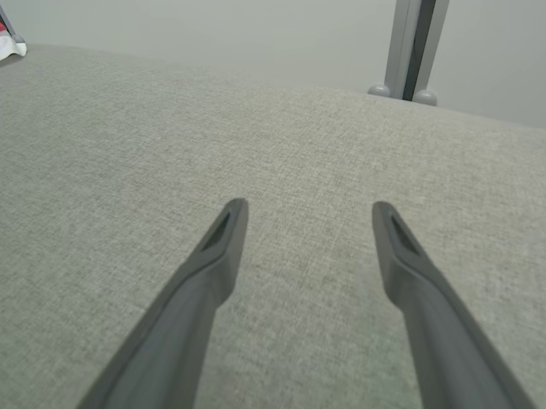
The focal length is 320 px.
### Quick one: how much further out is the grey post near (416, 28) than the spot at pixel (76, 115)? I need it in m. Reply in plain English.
Roughly 0.205 m farther from the camera.

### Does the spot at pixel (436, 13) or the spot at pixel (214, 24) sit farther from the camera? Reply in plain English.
I think the spot at pixel (214, 24).

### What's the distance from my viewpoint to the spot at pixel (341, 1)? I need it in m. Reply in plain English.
It's roughly 0.455 m from the lens.

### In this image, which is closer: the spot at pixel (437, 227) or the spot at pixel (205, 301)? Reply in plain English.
The spot at pixel (205, 301) is closer.

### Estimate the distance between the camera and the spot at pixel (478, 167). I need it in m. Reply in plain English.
Depth: 0.165 m.

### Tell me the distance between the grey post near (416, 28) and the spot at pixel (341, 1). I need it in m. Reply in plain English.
That's roughly 0.121 m.

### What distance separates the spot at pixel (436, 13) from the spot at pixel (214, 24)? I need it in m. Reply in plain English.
It's about 0.385 m.

